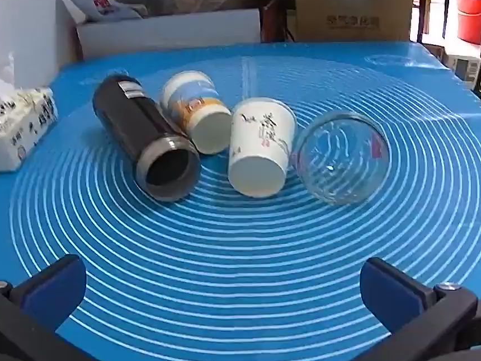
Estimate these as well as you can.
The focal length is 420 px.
If you widened the canvas to add room next to the white paper cup at (x=264, y=125) on the side away from the black flask at (x=164, y=157), which edge would you extend, right or left? Format: JSON -> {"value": "right"}
Seen from the reverse side of a transparent slide of this photo, which side of the black flask at (x=164, y=157) is the white paper cup at (x=264, y=125) on: left or right? Format: JSON -> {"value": "left"}
